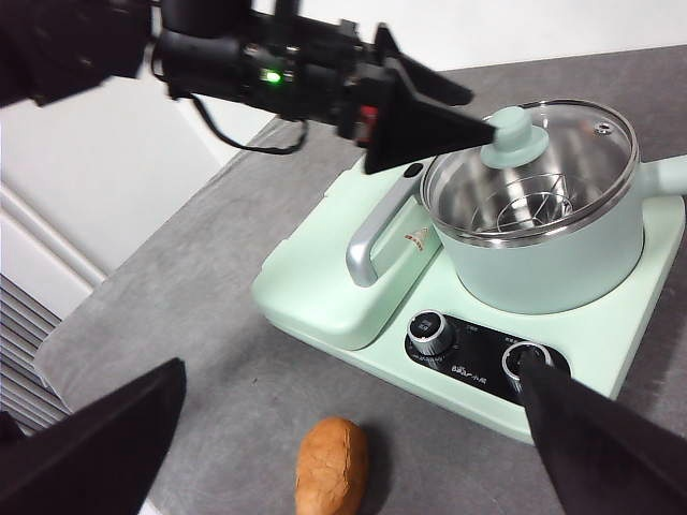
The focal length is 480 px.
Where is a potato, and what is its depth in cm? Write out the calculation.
Position in the image: (332, 466)
Edge pixels: (295, 466), (367, 466)
Size in pixels = 367 − 295 = 72 px
Real size ≈ 5.9 cm
Distance = focal length × real size / size in pixels = 480 × 5.9 / 72 = 39.3 cm
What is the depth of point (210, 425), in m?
0.53
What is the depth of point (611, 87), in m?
0.63
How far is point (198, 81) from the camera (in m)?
0.29
